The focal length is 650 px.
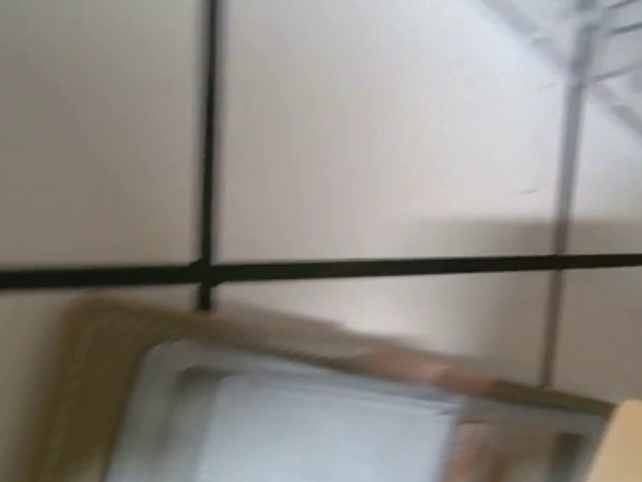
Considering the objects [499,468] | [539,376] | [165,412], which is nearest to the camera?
[165,412]

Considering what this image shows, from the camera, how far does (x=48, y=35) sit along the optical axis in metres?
0.100

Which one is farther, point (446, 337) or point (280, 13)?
point (446, 337)

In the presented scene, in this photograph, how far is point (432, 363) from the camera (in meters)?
0.148

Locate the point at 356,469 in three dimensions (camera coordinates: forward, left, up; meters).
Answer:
(0.127, -0.007, -0.046)

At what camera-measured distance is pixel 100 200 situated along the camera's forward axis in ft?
0.346

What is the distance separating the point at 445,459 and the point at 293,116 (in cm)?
8.0

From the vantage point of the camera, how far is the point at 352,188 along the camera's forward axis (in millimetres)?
132

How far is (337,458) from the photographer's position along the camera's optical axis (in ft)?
0.407

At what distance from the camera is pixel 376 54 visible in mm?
132

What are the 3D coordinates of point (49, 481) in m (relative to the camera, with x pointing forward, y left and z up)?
(0.104, 0.044, -0.039)

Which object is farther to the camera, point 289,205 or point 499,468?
point 499,468

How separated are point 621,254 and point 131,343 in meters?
0.142

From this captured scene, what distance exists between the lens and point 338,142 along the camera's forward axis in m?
0.129

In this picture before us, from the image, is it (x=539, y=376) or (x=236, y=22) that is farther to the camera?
(x=539, y=376)

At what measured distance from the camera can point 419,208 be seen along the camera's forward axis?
0.142 meters

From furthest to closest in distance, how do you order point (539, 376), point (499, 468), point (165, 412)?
point (539, 376)
point (499, 468)
point (165, 412)

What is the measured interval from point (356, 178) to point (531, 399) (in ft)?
0.261

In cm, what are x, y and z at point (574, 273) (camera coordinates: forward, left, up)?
(17.4, -6.9, -0.9)

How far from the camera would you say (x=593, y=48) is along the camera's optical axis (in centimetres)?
16.6

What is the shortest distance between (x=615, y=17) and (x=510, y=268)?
72 mm

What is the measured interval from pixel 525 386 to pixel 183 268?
0.101m
